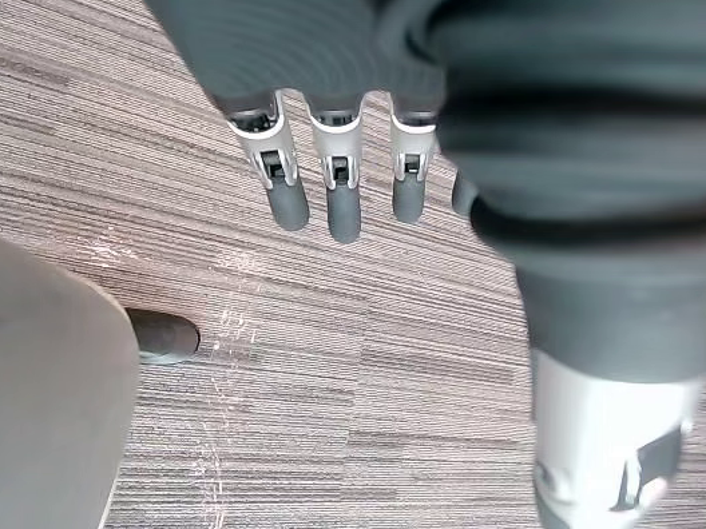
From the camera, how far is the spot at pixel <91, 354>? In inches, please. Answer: 7.2
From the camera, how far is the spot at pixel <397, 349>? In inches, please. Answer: 25.9
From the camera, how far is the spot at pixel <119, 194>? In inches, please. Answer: 21.0
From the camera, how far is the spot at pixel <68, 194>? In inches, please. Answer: 20.2
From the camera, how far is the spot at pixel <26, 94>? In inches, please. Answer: 20.2
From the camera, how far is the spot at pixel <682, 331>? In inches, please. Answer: 2.2
